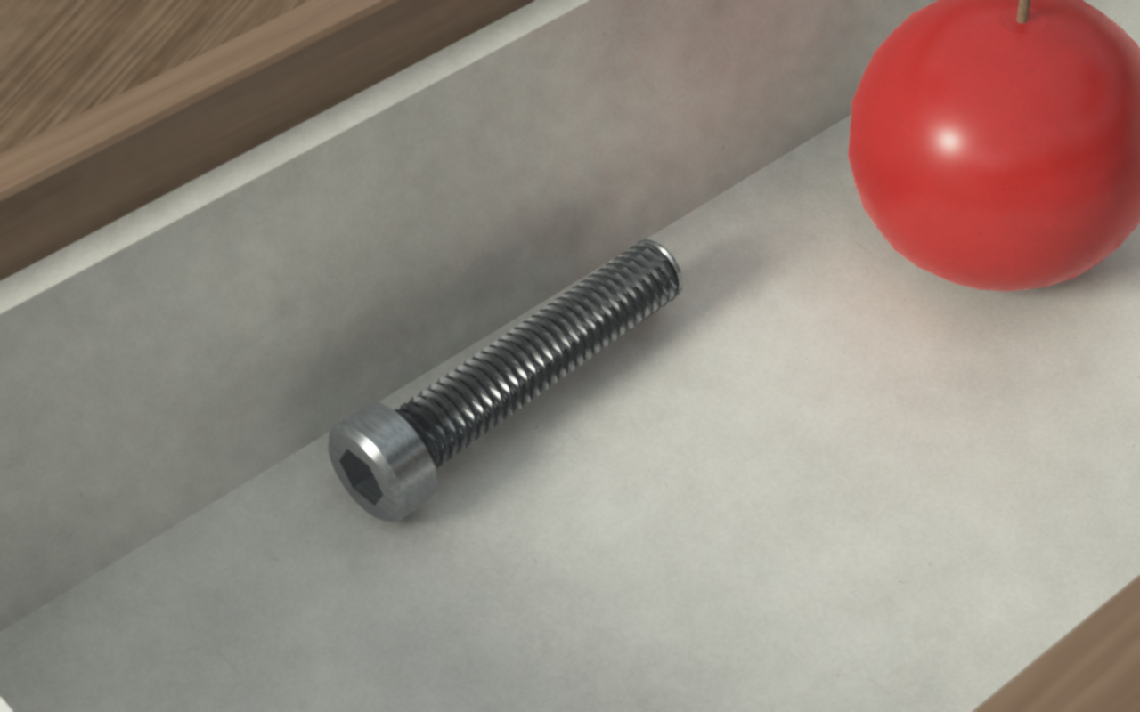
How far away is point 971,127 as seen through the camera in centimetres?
47.4

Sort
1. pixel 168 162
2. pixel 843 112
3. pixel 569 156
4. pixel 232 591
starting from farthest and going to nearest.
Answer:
pixel 843 112
pixel 569 156
pixel 232 591
pixel 168 162

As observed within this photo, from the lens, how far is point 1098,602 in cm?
45.0

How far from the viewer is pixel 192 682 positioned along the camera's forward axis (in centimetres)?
44.2

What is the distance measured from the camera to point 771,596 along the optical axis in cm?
45.4

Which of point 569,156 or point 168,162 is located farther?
point 569,156

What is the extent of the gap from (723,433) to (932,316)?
2.48 inches

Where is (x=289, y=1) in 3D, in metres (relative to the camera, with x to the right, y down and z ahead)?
(-0.376, -0.475, 2.920)

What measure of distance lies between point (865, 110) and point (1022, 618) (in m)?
0.12

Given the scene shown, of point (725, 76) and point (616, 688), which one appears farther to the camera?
point (725, 76)

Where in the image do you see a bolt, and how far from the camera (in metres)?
(494, 384), 0.475 metres

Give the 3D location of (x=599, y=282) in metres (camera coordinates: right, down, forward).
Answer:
(0.007, -0.017, 0.498)

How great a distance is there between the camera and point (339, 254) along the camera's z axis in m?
0.46

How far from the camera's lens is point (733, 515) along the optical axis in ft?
1.54

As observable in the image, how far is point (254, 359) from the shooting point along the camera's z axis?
461mm

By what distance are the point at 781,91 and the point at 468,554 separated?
0.15 metres

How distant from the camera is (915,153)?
48.1 cm

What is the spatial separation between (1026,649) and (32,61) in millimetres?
2562
